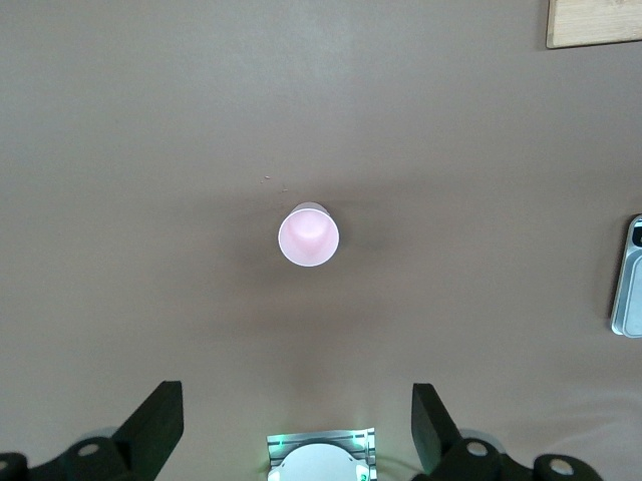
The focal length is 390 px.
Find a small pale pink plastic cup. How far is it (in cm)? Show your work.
Position in the image: (308, 232)
Opposite edges: (287, 215), (330, 257)
Size in the image = √((330 - 287)² + (257 - 215)²) = 60 px
Actual size ≈ 8.2 cm
Distance = focal length · actual size / size in the image = 390 · 8.2 / 60 = 53.3 cm
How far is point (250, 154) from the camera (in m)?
0.531
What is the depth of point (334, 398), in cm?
67.7
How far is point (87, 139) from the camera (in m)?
0.517
